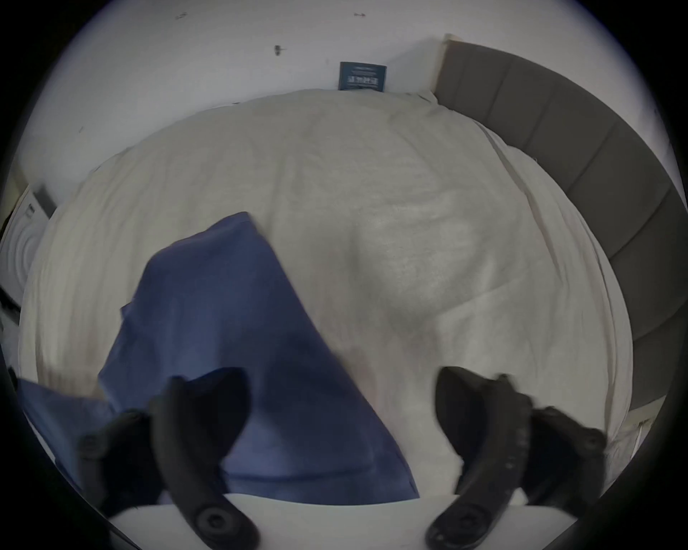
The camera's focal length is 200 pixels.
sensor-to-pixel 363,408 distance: 0.108m
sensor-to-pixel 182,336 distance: 0.113m
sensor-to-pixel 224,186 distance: 0.200m
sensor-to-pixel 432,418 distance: 0.107m
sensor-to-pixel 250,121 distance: 0.316m
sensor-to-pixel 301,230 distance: 0.171m
